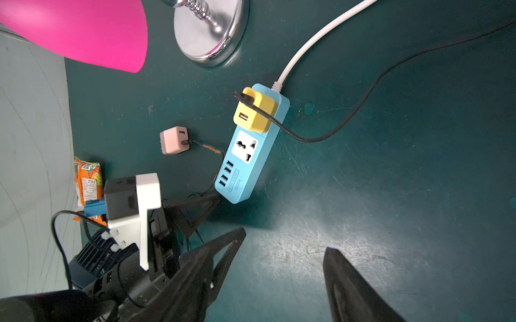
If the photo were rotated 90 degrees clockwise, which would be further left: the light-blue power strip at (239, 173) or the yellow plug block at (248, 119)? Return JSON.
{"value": "the light-blue power strip"}
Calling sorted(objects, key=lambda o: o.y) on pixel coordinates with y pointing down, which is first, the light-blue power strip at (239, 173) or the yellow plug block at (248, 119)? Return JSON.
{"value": "the yellow plug block"}
